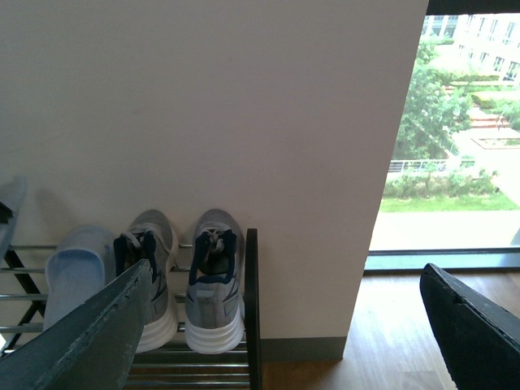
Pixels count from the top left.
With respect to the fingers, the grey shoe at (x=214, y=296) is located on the left.
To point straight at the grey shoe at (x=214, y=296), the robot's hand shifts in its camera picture down.
